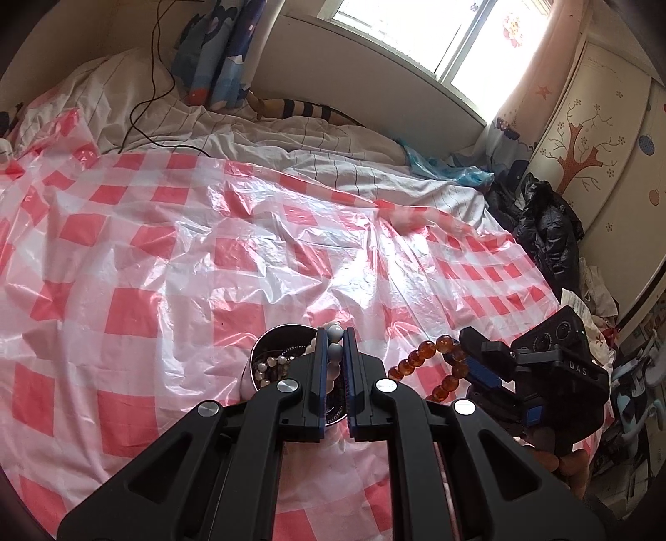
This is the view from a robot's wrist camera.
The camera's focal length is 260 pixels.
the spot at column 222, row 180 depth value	40 cm.
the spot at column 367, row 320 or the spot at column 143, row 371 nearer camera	The spot at column 143, row 371.
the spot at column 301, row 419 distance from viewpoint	7 cm.
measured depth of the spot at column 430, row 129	101 cm.
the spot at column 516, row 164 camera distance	99 cm.
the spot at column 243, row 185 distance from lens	42 cm.
